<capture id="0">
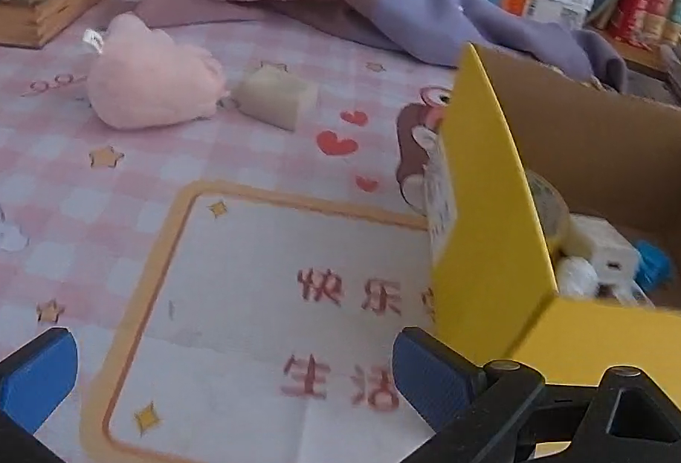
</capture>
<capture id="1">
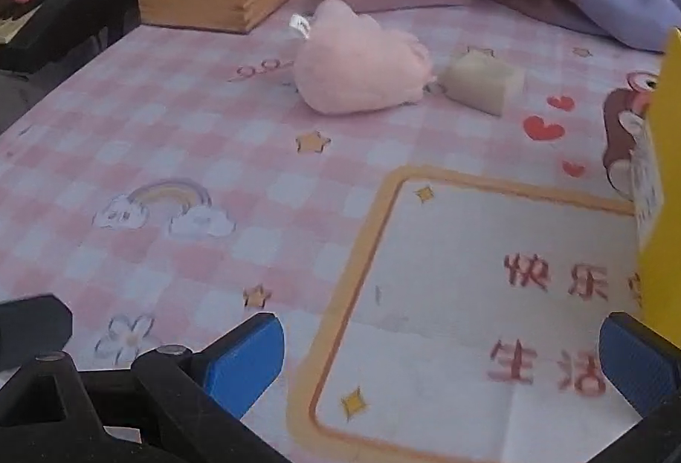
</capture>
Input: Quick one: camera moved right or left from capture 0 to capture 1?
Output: Left.
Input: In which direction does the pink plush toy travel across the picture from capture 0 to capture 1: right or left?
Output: Right.
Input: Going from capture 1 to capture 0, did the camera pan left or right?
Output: Right.
